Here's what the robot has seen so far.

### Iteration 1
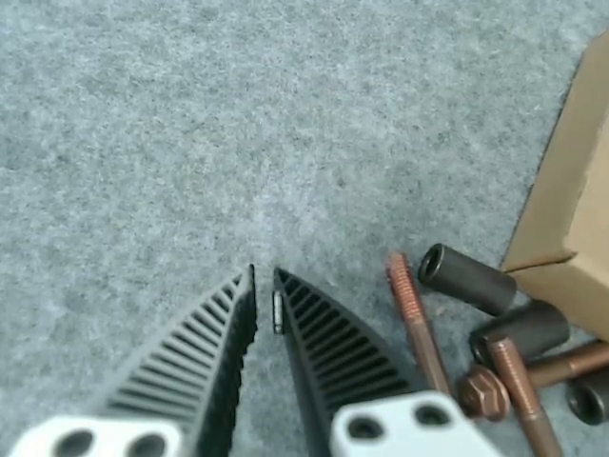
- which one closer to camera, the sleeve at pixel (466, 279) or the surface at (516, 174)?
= sleeve at pixel (466, 279)
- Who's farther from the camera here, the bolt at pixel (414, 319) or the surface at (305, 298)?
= bolt at pixel (414, 319)
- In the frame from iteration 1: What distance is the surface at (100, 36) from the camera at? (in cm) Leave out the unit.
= 18.6
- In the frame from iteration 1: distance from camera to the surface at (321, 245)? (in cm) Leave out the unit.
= 17.1

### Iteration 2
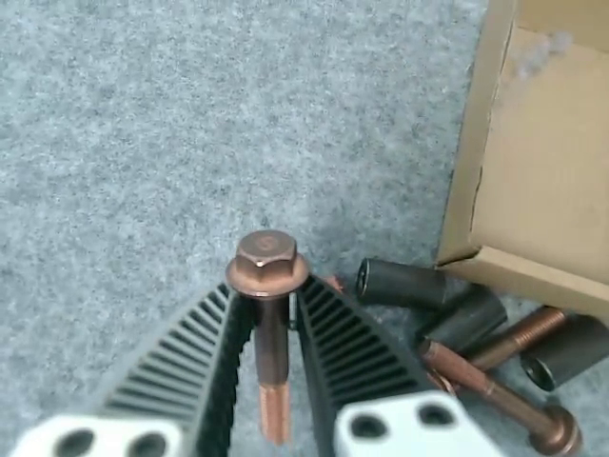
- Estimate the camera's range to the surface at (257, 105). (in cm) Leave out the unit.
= 21.2
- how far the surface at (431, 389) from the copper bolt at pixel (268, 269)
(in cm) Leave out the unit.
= 4.8
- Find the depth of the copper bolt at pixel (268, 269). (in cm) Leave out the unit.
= 10.9
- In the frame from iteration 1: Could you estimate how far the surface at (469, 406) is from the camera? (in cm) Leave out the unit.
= 15.4
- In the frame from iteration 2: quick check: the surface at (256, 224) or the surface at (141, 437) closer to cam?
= surface at (141, 437)
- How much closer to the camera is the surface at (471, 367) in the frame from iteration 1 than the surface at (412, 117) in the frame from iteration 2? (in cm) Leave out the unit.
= 5.0
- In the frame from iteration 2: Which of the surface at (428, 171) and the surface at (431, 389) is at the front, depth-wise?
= surface at (431, 389)
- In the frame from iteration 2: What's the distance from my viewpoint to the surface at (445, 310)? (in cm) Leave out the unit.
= 17.8
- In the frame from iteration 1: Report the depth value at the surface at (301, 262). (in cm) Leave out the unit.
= 16.7
